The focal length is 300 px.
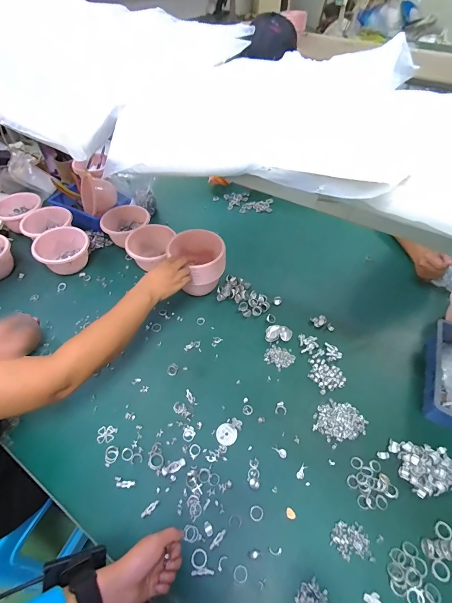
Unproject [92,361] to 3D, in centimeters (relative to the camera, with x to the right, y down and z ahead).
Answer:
(-23.8, 10.6, 53.6)

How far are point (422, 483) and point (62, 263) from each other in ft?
3.157

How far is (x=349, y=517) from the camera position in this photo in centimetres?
52.3

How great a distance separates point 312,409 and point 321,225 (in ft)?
2.214

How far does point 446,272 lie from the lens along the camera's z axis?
0.856m

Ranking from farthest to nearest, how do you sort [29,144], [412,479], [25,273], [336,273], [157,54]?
[29,144], [336,273], [25,273], [157,54], [412,479]

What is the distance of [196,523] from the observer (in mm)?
517

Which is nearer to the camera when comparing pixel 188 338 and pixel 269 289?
pixel 188 338

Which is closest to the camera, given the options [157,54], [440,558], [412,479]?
[440,558]

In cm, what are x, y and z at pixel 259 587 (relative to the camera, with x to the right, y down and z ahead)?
(5.2, 44.5, 46.8)

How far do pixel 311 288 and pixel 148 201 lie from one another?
0.647 meters

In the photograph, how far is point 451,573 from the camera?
0.477 meters

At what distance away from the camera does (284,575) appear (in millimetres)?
476

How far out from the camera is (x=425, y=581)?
0.469m

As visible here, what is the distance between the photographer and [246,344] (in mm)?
750

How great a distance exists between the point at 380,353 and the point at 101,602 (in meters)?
0.700

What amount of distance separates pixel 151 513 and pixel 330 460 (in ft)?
1.125

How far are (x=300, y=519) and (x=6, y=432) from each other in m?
0.586

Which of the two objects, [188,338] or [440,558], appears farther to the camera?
[188,338]

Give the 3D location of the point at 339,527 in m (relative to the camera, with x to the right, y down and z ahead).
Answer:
(0.194, 0.387, 0.513)

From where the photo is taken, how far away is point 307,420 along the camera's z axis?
629mm

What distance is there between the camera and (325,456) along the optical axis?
586 millimetres

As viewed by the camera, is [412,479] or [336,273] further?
[336,273]
